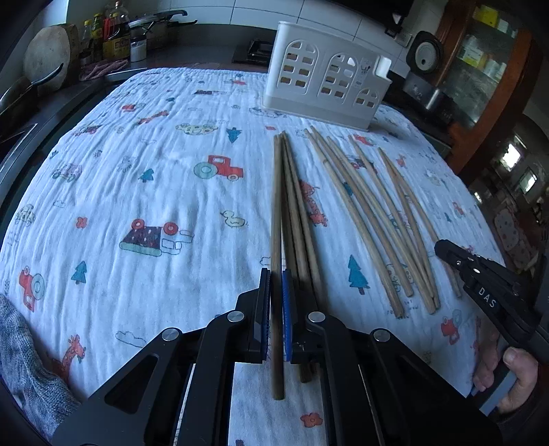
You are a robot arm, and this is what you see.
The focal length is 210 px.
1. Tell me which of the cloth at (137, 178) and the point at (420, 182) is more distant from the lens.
point at (420, 182)
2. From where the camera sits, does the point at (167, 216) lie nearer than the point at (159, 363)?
no
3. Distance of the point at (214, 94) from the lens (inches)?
11.8
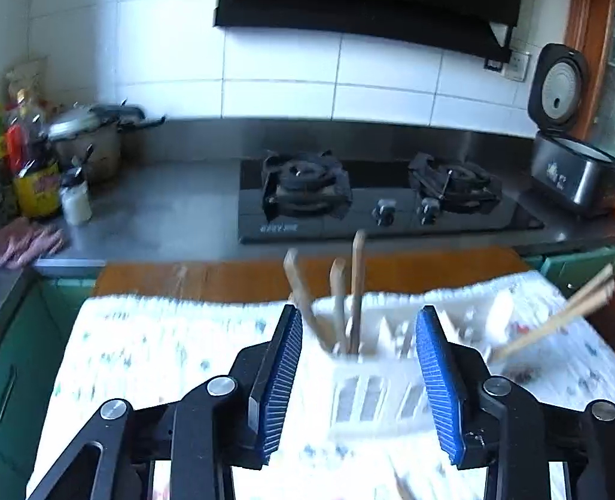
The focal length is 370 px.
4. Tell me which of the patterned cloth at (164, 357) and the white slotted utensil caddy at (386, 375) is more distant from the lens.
patterned cloth
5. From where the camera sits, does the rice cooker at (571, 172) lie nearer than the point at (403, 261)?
no
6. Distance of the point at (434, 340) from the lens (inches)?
3.8
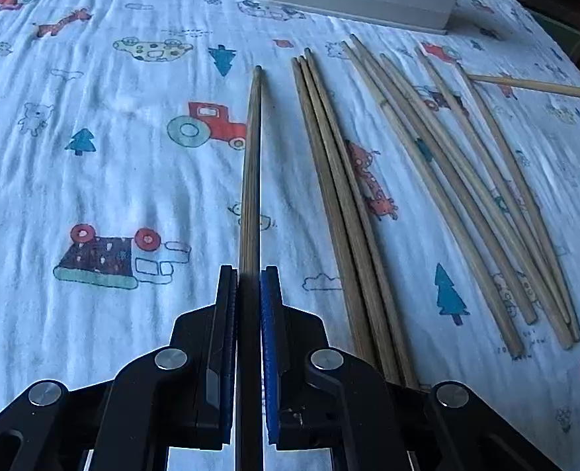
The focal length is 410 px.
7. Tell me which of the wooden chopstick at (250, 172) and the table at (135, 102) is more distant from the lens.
table
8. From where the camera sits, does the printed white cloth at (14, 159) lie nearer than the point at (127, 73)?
yes
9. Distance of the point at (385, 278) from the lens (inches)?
7.3
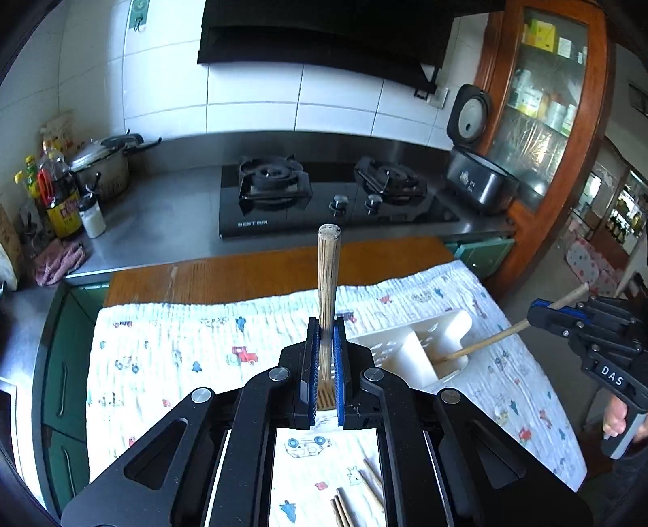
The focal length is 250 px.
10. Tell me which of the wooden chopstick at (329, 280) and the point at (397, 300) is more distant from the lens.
point at (397, 300)
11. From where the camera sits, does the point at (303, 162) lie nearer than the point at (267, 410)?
no
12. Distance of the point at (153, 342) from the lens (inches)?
11.8
